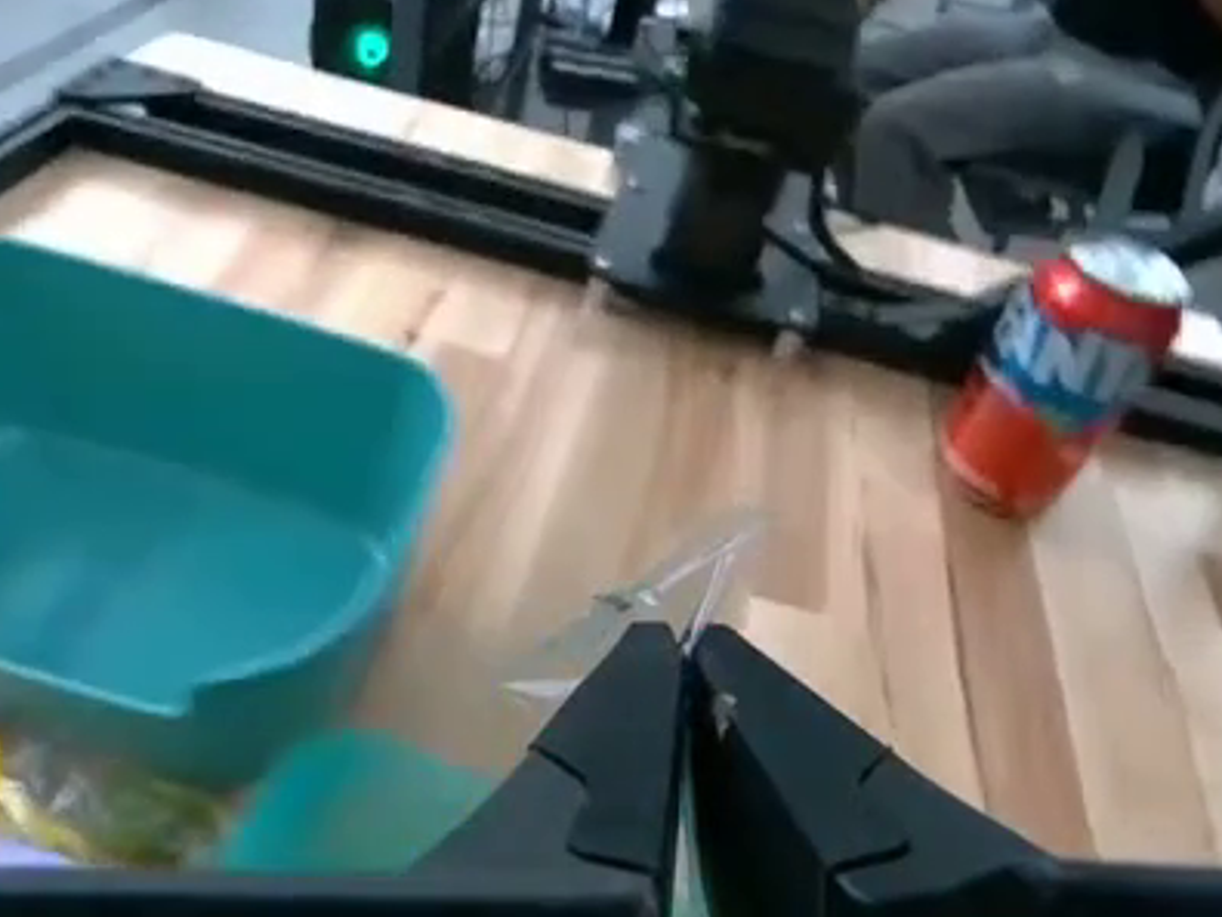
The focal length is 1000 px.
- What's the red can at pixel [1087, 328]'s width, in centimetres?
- 6.5 cm
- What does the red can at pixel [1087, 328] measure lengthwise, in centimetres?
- 12.7 cm
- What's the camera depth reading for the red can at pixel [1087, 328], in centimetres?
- 41.0 cm
